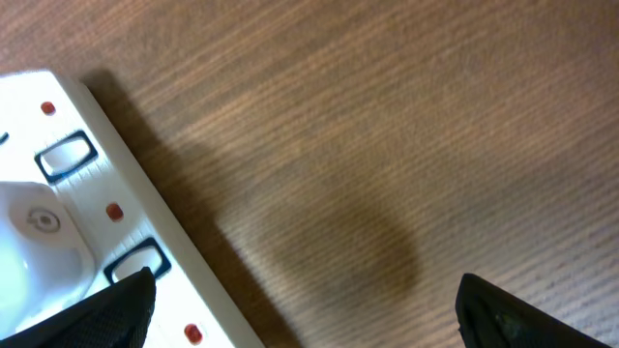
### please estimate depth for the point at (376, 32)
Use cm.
12.5 cm

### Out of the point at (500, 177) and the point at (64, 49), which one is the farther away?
the point at (64, 49)

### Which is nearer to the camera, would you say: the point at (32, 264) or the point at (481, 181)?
the point at (32, 264)

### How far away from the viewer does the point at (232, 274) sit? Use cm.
13.0 cm

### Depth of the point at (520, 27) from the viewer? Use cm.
11.5 cm

